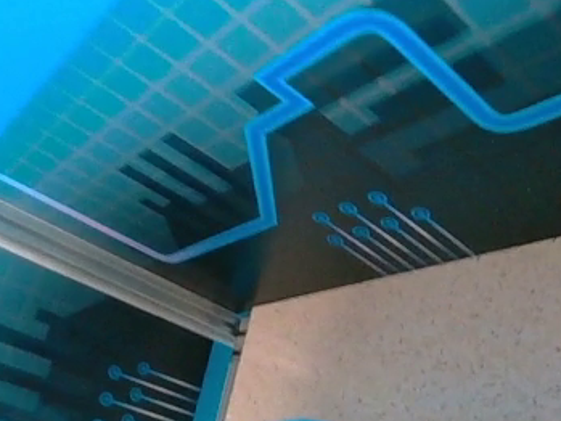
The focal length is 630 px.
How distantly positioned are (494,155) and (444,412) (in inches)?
9.20

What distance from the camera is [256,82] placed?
18.80 inches

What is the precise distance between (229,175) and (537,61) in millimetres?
290

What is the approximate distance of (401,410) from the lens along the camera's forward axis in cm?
59.2

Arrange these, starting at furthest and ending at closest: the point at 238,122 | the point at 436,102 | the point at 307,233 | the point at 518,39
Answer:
the point at 307,233
the point at 238,122
the point at 436,102
the point at 518,39

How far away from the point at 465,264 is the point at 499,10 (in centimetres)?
30.2

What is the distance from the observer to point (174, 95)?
512 mm

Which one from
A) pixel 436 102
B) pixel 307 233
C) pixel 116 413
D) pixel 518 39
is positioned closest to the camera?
pixel 518 39

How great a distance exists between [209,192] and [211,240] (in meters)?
0.108

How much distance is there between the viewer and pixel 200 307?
89.3cm

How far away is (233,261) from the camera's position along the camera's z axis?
75.9 centimetres

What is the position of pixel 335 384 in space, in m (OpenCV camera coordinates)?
(0.060, 0.192, 0.678)

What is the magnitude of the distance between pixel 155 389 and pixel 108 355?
0.083 m

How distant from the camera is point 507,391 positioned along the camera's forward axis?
0.520 metres

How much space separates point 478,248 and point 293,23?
0.995 feet

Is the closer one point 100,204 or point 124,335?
point 100,204

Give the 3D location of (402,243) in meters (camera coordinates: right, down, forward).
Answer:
(0.121, 0.034, 0.630)

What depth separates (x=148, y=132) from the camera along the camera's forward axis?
0.565 m

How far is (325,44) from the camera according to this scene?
43.0cm

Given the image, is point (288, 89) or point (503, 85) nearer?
point (503, 85)

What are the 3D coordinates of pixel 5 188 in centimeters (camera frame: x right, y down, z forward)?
(-31.9, -2.5, 72.5)

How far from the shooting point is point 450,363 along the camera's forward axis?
576mm

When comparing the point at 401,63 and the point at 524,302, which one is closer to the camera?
the point at 401,63
